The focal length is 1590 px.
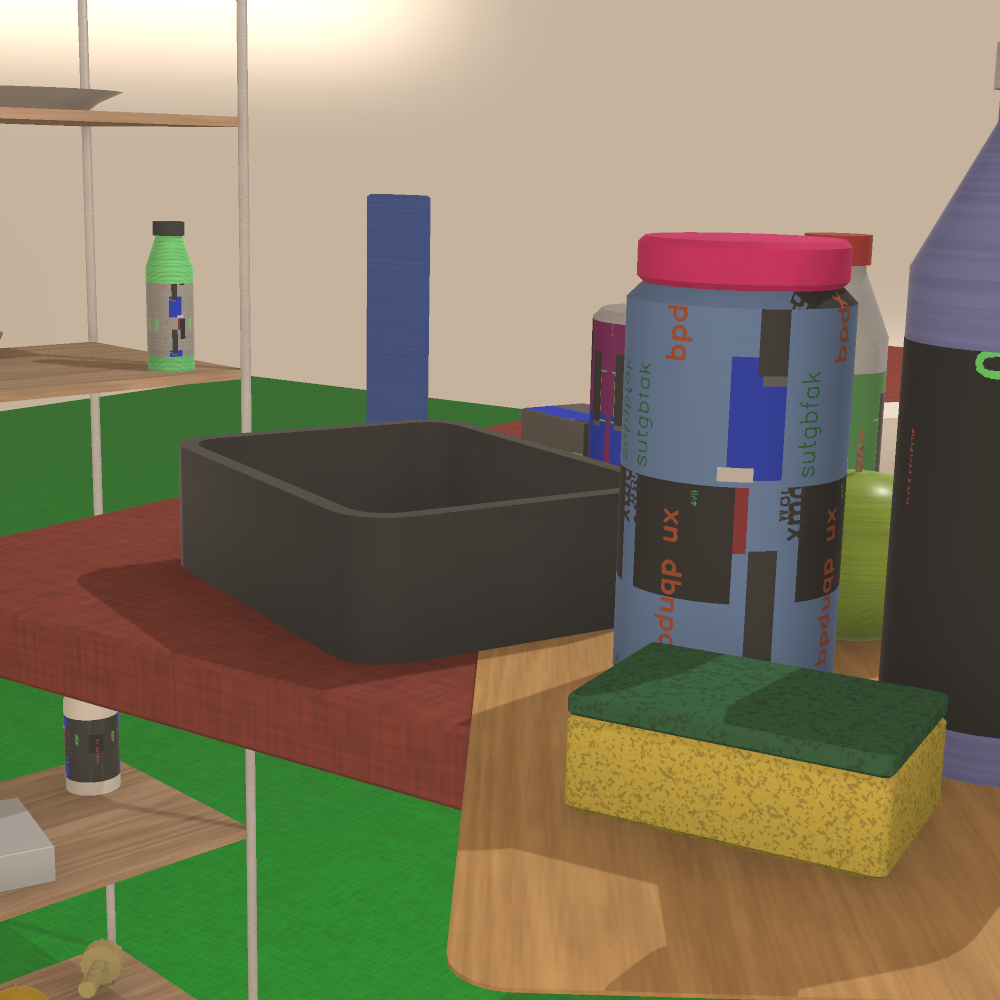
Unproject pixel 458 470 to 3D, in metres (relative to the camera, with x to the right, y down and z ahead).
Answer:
(-0.020, -0.014, 0.755)

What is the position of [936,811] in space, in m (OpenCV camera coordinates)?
(0.123, 0.088, 0.448)

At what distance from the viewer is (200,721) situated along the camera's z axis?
0.574m

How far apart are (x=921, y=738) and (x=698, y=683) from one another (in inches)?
2.48

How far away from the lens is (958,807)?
0.452 meters

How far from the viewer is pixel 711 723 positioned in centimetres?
41.7

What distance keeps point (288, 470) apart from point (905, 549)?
0.332 meters

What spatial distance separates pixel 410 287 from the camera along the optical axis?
8.419ft

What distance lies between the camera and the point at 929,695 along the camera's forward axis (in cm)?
44.1

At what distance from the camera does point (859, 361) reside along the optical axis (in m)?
0.698

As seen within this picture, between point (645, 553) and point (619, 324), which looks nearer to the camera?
point (645, 553)

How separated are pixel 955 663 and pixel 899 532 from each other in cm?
4.3

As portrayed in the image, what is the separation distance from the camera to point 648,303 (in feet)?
1.663

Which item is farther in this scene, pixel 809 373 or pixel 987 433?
pixel 809 373

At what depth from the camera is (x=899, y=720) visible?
42.1 cm

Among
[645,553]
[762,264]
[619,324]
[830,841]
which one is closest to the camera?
[830,841]

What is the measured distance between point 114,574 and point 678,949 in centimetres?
38.5
